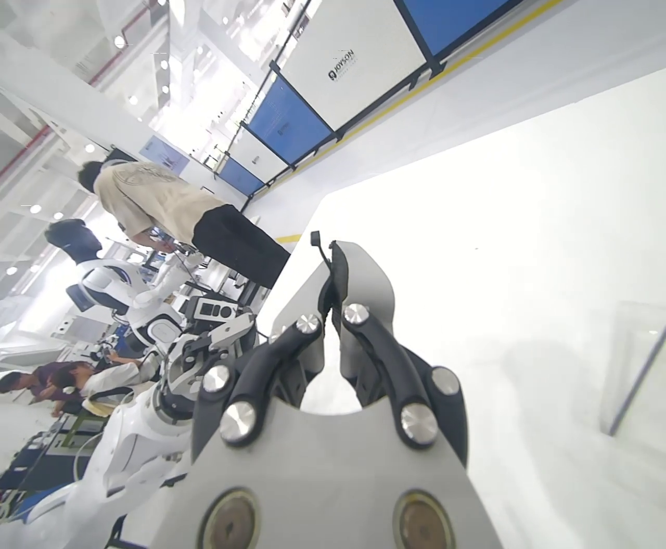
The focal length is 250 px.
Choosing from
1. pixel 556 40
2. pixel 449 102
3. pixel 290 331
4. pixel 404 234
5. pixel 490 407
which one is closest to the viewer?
pixel 290 331

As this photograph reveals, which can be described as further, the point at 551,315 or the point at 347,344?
the point at 551,315

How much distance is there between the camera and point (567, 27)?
117.3 centimetres

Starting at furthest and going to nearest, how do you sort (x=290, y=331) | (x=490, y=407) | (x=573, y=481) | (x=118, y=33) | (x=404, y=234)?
1. (x=118, y=33)
2. (x=404, y=234)
3. (x=490, y=407)
4. (x=573, y=481)
5. (x=290, y=331)

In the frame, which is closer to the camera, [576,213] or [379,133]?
[576,213]

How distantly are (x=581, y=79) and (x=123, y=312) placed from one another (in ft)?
9.05

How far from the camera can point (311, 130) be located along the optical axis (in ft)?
9.50

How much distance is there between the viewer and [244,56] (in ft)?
13.87

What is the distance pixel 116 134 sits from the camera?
350.0 cm

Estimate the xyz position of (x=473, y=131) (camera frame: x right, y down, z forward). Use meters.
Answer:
(0.757, -0.741, 1.321)

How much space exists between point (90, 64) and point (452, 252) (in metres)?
6.03

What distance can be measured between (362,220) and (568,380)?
1.371ft

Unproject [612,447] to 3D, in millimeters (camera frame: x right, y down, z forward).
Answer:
(193, 130, 164)

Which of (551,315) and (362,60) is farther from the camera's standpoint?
(362,60)

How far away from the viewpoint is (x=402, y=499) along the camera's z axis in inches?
1.80

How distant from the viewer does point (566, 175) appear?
27.1 cm

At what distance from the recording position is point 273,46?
13.686 feet

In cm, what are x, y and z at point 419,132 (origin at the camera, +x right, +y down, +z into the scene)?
(57.9, -93.4, 167.6)

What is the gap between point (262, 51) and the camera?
4204 millimetres

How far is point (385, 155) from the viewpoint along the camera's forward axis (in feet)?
6.08

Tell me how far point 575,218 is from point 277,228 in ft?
9.22

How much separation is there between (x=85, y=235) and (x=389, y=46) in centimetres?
259.9

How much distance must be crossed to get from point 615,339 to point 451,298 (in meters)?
0.14
